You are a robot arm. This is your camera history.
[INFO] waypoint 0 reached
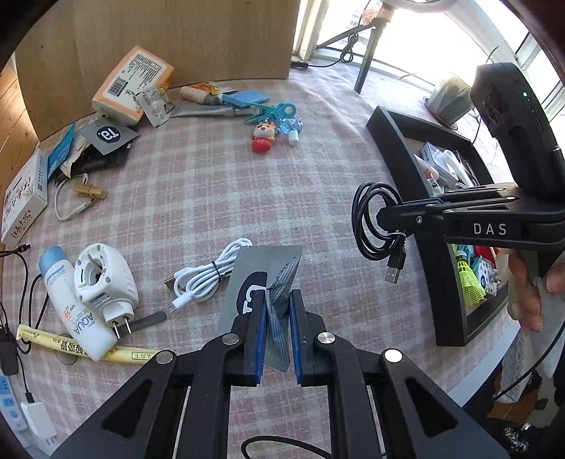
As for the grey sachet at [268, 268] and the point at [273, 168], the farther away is the point at [273, 168].
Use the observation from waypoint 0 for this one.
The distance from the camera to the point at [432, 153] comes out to 271 mm.
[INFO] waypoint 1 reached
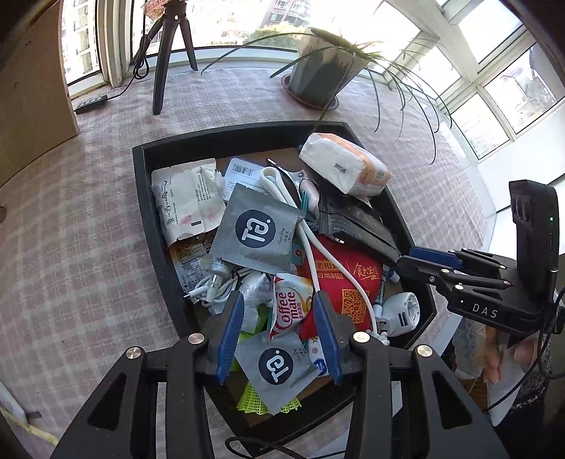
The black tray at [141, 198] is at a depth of 173 mm.
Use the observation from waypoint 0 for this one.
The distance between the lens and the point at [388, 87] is 393 mm.
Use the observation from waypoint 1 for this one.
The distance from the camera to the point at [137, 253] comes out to 198 mm.
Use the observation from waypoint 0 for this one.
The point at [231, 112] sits 250 mm from the camera.
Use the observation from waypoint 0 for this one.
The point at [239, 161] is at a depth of 237 mm.
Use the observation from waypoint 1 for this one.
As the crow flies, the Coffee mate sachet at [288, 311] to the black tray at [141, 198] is 173 mm.
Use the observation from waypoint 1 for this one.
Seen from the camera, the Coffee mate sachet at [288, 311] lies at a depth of 188 mm.
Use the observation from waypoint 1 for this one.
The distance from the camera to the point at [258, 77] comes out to 354 mm.
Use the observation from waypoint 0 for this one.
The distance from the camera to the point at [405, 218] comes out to 135 mm.
